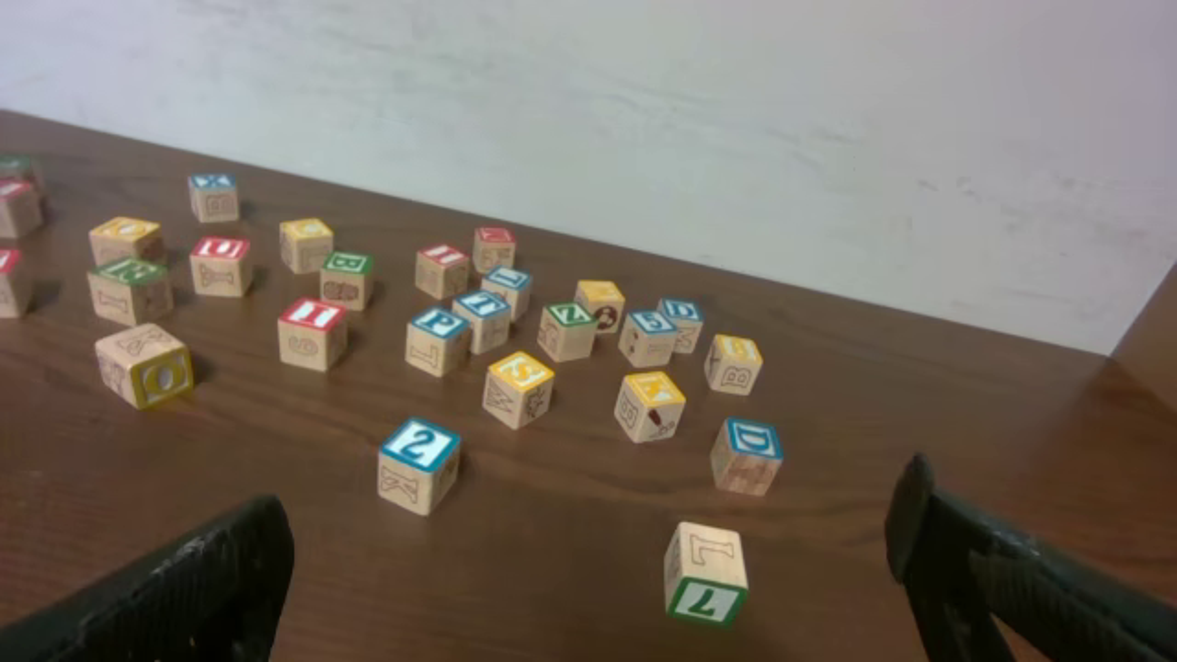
Query: Scrolling through this picture from its lower end, which of the yellow-faced cube at <521, 379> or the green-lettered cube at <705, 576> do you come across first?
Result: the green-lettered cube
Query: If the green-lettered cube at <705, 576> had been mistakenly moved to exactly where the yellow-faced cube at <521, 379> is, which way would it need to go back in the image, left or right?
Result: right
Query: If the picture were mirrored horizontally, on which side of the yellow-faced cube at <521, 379> would the green-lettered cube at <705, 576> show up, right or left?
Result: left
Query: In top-left-origin pixel coordinates, would checking whether the y of the yellow-faced cube at <521, 379> exceeds the y of the green-lettered cube at <705, 576> return true?
Result: no
